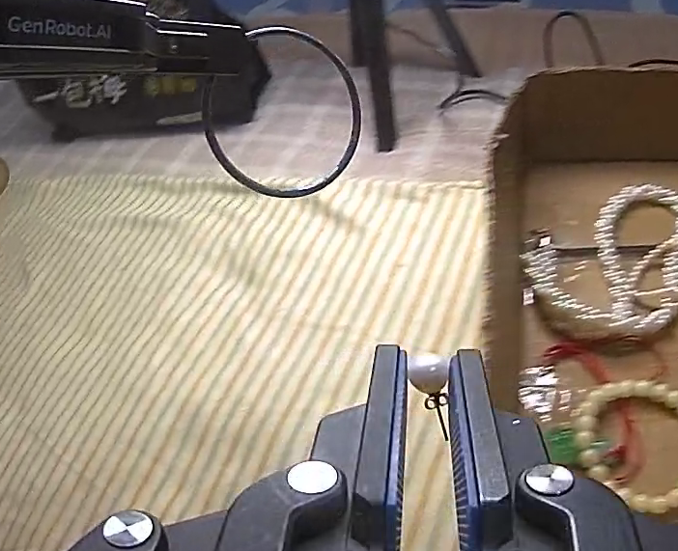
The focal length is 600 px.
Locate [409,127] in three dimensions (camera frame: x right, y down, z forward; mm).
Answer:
(50, -105, 414)

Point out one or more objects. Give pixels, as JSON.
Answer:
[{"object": "pearl necklace", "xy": [635, 261]}, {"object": "bead bracelet", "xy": [643, 447]}, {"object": "bangle", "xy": [286, 113]}, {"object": "box", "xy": [505, 212]}, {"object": "pearl earring", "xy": [427, 371]}]

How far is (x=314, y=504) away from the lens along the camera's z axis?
0.075m

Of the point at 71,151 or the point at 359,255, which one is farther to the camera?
the point at 71,151

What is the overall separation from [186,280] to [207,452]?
12.0cm

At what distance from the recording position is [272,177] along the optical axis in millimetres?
403

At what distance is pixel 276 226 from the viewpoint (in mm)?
369

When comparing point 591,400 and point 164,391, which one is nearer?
point 591,400

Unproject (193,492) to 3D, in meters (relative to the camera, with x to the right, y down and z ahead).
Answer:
(-0.070, 0.103, 0.263)

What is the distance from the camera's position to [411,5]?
1.956 feet

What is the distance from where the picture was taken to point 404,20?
533 millimetres

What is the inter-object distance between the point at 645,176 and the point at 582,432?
7.13 inches

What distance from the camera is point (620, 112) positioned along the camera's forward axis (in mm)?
313

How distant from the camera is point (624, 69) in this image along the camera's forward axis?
0.972 ft

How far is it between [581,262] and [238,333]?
186 millimetres

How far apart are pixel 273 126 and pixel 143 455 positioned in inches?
10.74

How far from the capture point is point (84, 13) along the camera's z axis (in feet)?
0.420

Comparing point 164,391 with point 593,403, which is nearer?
point 593,403
